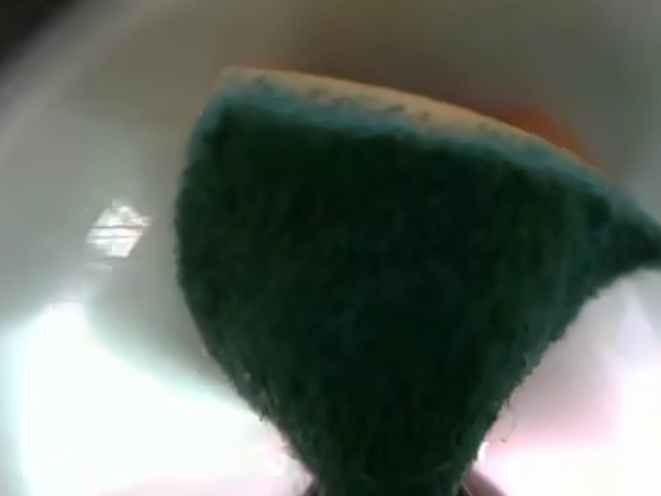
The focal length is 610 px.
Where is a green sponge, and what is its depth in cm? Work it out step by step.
Location: (405, 238)
Edges: (181, 189), (499, 408)
Span in the image = sqrt((499 - 181)^2 + (408 - 189)^2) = 386 px
True span ≈ 4.7 cm
Depth = focal length * true span / span in the image = 610 * 4.7 / 386 = 7.4 cm
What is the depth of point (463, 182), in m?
0.071
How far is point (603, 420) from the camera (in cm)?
9.9
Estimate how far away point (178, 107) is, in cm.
7.9
